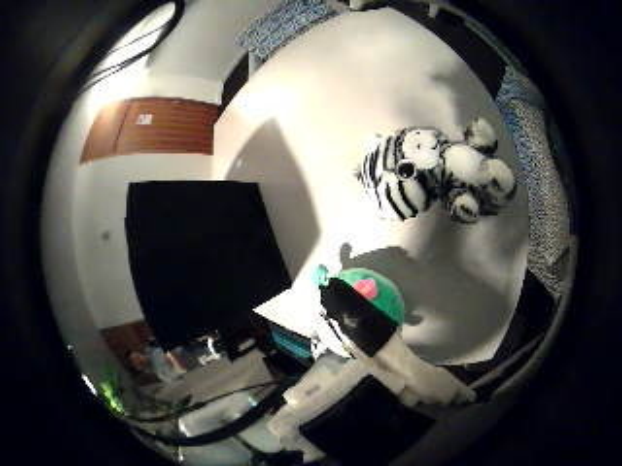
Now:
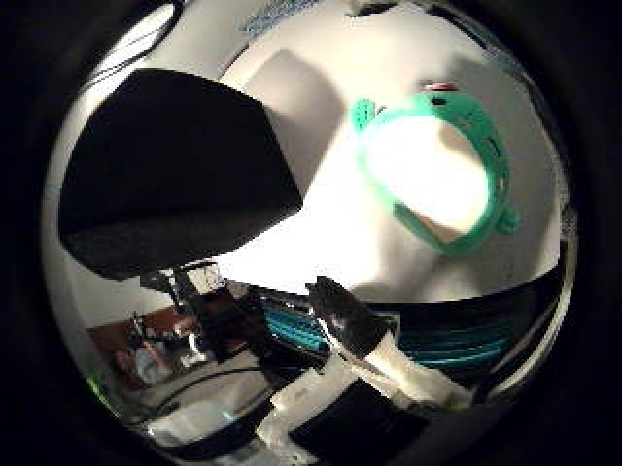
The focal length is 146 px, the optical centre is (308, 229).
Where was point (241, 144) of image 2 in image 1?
[248, 260]
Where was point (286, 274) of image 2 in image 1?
[284, 317]
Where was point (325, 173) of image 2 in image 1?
[305, 273]
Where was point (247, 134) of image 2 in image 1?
[250, 246]
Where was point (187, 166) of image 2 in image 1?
[223, 297]
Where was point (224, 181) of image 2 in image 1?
[244, 297]
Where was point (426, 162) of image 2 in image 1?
[327, 335]
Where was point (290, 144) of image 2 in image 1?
[282, 241]
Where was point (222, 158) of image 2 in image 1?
[239, 281]
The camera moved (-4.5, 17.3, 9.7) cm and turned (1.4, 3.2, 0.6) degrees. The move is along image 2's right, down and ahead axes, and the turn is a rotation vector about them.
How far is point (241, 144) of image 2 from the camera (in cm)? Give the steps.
Match in image 1: (248, 260)
Lens distortion: too large to triangulate
Depth ≈ 15.7 cm
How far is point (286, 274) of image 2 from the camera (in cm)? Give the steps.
Match in image 1: (284, 317)
Lens distortion: too large to triangulate
Depth ≈ 25.6 cm
